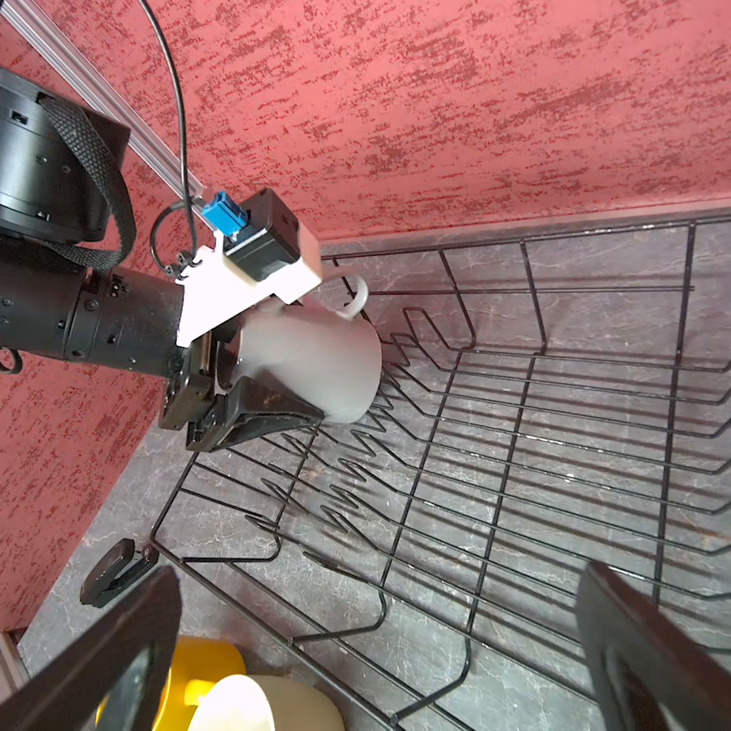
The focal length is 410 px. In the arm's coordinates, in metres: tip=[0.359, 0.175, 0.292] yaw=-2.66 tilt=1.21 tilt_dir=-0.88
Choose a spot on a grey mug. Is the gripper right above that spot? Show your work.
Grey mug: pixel (314, 360)
Where the gripper would land: (573, 679)
Error right in the picture ≈ -0.092 m
Error up in the picture ≈ 0.156 m
Picture right, in the arm's axes = (cos(yaw), sin(yaw)) = (cos(-2.66), sin(-2.66)) = (-0.886, -0.463)
Picture up, in the arm's axes = (-sin(yaw), cos(yaw)) = (0.463, -0.886)
Move = error right * picture right + error up * picture up = -0.092 * (-0.886, -0.463) + 0.156 * (0.463, -0.886) = (0.154, -0.096) m
Target = tip + move = (0.359, 0.175) + (0.154, -0.096) = (0.513, 0.079) m
Distance to move = sqrt(0.154^2 + (-0.096)^2) = 0.181 m
Lined up (within 0.02 m)? 0.181 >= 0.02, so no
